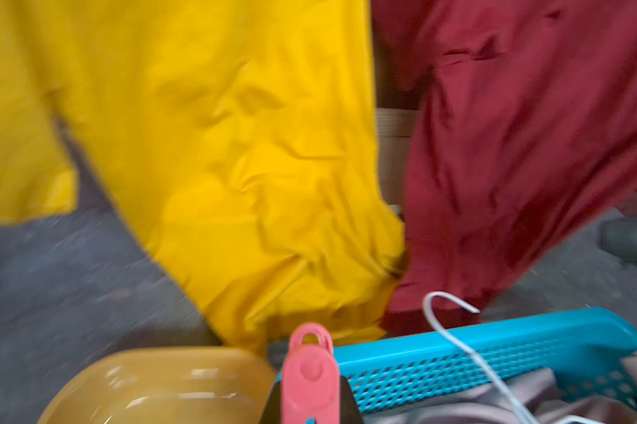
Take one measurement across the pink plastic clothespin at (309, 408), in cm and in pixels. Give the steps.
Real span ≈ 1.3 cm
Edge pixels: (281, 409), (340, 408)
Apparent span = √((340 − 281)² + (409 − 408)²) = 59 px
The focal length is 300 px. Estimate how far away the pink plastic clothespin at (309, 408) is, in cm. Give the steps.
Distance from the camera = focal length × real span ÷ apparent span = 300 × 1.3 ÷ 59 = 6.6 cm
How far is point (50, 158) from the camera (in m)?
0.17
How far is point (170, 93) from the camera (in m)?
0.24
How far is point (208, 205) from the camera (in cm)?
33.4
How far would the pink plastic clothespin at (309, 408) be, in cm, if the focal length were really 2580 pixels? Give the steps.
Distance from the camera = focal length × real span ÷ apparent span = 2580 × 1.3 ÷ 59 = 56.8 cm
